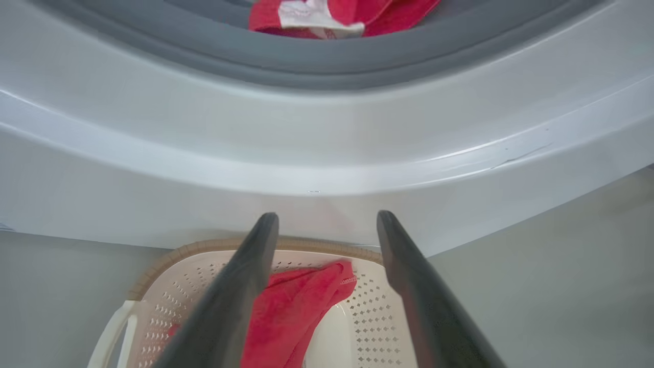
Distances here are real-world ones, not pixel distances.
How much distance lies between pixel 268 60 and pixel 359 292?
0.944 ft

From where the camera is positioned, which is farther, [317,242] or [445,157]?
[317,242]

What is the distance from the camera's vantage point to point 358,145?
18.2 cm

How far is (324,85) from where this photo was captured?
13.9 centimetres

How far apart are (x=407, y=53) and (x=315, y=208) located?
145 millimetres

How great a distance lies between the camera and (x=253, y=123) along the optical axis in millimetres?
164

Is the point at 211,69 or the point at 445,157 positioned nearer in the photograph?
the point at 211,69

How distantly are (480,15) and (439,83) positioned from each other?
3.7 cm

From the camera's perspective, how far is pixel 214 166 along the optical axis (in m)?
0.188

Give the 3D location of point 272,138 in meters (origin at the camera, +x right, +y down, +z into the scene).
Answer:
(-0.040, -0.042, 0.175)

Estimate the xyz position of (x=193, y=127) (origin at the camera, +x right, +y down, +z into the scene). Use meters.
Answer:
(-0.090, -0.048, 0.164)

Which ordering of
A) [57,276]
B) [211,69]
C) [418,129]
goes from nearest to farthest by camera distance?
[211,69] < [418,129] < [57,276]

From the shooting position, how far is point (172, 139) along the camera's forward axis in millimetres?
171

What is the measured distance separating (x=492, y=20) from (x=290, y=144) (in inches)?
5.20

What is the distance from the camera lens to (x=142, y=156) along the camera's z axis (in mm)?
172

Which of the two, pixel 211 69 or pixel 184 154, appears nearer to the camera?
pixel 211 69

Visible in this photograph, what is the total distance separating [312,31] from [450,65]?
2.93 inches

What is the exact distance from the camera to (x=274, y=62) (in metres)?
0.125

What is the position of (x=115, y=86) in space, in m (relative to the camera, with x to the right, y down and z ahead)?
(-0.121, -0.064, 0.134)

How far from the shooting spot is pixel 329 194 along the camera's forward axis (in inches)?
8.15

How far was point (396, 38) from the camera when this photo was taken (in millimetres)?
116

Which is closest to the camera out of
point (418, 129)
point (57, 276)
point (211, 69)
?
point (211, 69)

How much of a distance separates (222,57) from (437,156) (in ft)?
0.490
